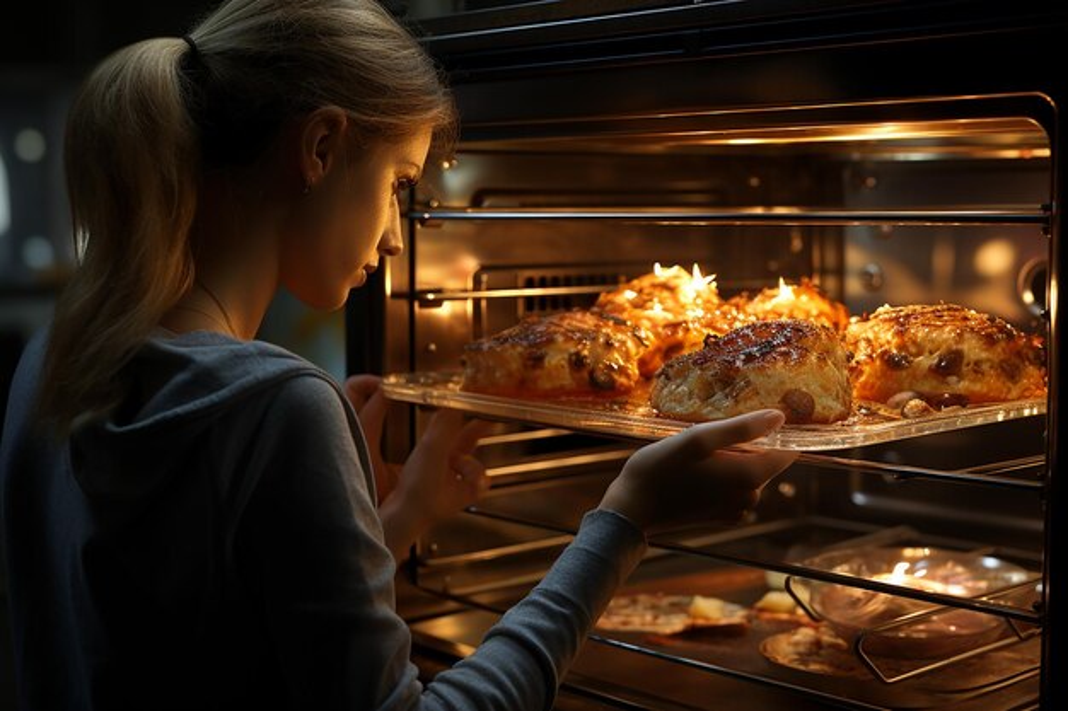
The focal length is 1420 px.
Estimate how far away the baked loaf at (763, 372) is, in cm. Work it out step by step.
Endpoints: (651, 387), (852, 386)
Real span ≈ 21.2 cm
Apparent span = √((852 - 651)² + (387 - 386)²) = 201 px
Distance = focal length × real span / apparent span = 1420 × 21.2 / 201 = 149.8 cm
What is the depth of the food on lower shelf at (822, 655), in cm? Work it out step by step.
Endpoints: (759, 650), (862, 665)
Real span ≈ 12.0 cm
Apparent span = √((862 - 759)² + (665 - 650)²) = 104 px
Distance = focal length × real span / apparent span = 1420 × 12.0 / 104 = 163.8 cm
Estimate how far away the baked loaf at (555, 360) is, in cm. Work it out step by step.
Endpoints: (463, 354), (644, 354)
Real span ≈ 21.6 cm
Apparent span = 644 - 463 = 181 px
Distance = focal length × real span / apparent span = 1420 × 21.6 / 181 = 169.5 cm
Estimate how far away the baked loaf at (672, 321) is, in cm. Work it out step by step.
Endpoints: (638, 370), (732, 310)
Real span ≈ 14.6 cm
Apparent span = √((732 - 638)² + (370 - 310)²) = 112 px
Distance = focal length × real span / apparent span = 1420 × 14.6 / 112 = 185.1 cm
